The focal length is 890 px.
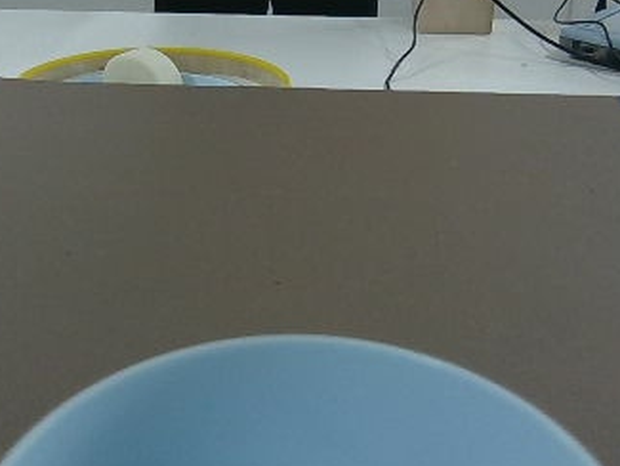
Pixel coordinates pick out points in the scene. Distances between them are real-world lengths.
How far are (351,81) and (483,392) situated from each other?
0.776m

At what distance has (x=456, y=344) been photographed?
29.2cm

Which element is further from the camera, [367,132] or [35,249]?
[367,132]

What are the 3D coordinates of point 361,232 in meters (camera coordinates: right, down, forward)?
(0.021, -0.001, 0.365)

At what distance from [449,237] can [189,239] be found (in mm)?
105

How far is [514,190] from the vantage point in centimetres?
40.8

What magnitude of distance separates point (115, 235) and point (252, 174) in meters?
0.085

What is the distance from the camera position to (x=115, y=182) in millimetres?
406

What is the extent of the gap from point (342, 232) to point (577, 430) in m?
0.138

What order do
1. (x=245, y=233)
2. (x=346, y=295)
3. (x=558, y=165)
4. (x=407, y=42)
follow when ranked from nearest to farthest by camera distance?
(x=346, y=295) → (x=245, y=233) → (x=558, y=165) → (x=407, y=42)

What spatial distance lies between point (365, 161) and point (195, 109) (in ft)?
0.390

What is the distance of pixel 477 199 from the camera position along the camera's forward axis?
398mm

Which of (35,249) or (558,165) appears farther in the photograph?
(558,165)

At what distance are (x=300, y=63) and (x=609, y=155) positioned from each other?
1.879ft

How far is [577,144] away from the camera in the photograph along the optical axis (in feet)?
1.524

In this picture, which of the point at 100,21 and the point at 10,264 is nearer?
the point at 10,264

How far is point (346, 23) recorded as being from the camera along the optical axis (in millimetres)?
1156

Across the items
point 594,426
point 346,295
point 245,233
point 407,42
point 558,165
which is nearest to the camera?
point 594,426

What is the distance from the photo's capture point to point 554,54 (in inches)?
40.73

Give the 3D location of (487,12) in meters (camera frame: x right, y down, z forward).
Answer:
(0.220, -0.274, 1.098)

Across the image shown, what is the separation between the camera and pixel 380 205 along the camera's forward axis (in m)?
0.389

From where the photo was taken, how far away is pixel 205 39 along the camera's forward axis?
107.1 centimetres

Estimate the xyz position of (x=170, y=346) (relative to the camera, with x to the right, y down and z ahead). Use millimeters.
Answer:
(-45, 37, 287)
